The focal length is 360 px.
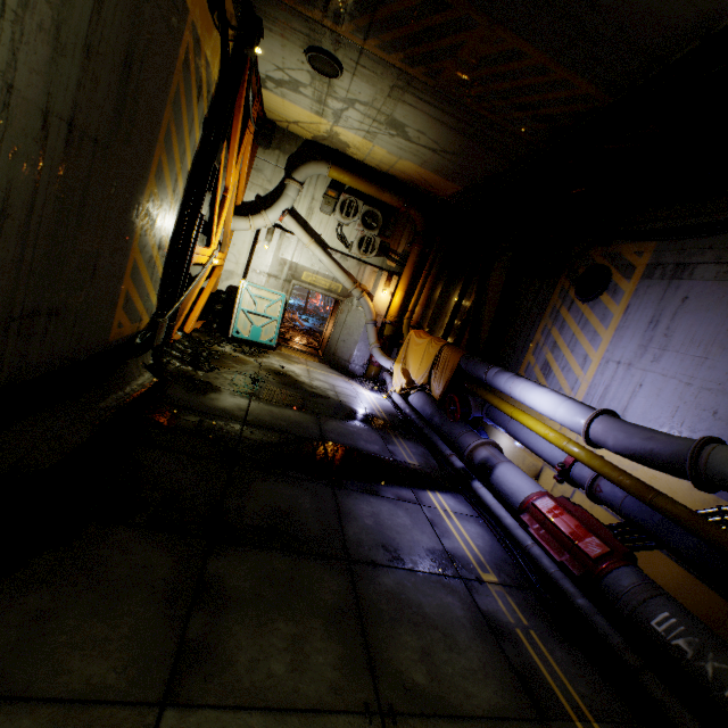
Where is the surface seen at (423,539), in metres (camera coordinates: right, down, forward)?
(0.82, 2.41, 5.00)

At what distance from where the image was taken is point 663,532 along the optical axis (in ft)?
15.1

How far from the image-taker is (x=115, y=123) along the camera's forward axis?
3.75m

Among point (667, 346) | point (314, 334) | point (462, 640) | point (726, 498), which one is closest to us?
point (462, 640)

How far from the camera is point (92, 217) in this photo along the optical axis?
12.7 ft

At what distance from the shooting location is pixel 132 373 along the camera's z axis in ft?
21.1

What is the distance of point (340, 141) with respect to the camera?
11.5 meters

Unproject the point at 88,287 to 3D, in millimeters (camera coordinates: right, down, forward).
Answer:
(-3203, -892, 4227)

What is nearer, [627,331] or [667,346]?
[667,346]

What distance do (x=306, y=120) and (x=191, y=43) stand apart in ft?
21.8

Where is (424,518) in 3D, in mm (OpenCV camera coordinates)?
(931, 2357, 5566)

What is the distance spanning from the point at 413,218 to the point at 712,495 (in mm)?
11691

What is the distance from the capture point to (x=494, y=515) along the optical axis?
6.11m

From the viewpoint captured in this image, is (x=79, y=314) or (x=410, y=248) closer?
(x=79, y=314)

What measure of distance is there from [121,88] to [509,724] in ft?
22.2

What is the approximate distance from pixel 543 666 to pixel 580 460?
2954 mm

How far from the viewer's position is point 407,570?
4277 mm

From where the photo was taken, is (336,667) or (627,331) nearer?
(336,667)

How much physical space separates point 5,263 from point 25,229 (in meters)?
0.33

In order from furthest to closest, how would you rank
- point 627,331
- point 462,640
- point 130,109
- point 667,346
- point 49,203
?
point 627,331 → point 667,346 → point 130,109 → point 462,640 → point 49,203

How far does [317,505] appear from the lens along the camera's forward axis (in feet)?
16.0

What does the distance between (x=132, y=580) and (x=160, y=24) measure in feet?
18.4

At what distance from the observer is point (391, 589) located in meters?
3.89
